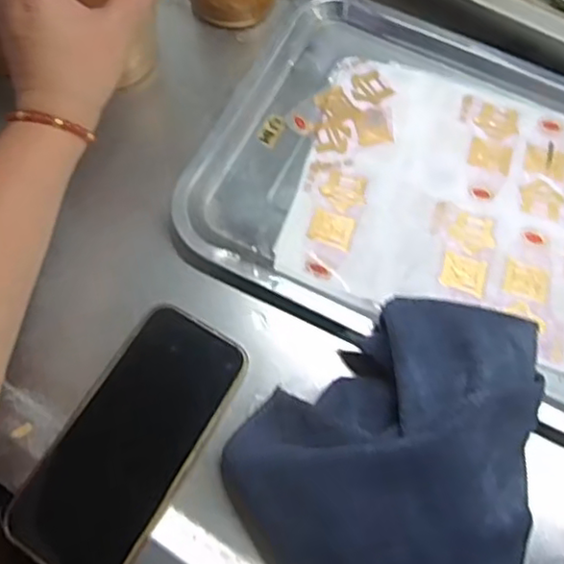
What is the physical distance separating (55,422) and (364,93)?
32.6cm

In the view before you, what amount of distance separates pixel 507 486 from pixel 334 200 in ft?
0.694

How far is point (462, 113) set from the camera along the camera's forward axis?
0.494 meters

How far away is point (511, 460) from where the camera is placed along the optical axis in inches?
15.35

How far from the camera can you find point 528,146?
1.598ft

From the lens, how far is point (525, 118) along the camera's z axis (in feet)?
1.621

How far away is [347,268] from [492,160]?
0.146 metres

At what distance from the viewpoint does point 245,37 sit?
1.679 feet

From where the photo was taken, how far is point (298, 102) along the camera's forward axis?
493 millimetres

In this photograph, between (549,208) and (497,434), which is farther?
(549,208)

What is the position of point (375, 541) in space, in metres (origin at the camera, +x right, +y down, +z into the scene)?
(0.049, 0.134, 0.364)

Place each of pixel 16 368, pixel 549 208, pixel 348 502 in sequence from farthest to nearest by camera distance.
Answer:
pixel 549 208
pixel 16 368
pixel 348 502

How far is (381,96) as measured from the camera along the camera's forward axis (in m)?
0.493

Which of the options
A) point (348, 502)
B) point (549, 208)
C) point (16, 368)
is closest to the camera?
point (348, 502)

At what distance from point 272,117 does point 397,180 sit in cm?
10.8

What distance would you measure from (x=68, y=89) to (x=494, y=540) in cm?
35.7

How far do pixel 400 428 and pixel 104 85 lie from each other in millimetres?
270

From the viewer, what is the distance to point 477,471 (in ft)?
1.223

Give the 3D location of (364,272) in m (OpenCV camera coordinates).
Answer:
(0.058, -0.010, 0.449)

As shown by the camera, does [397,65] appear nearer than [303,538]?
No

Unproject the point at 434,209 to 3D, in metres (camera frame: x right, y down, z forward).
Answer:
(0.113, -0.056, 0.468)

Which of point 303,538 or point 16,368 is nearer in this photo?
point 303,538

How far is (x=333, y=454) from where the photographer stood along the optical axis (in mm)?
362
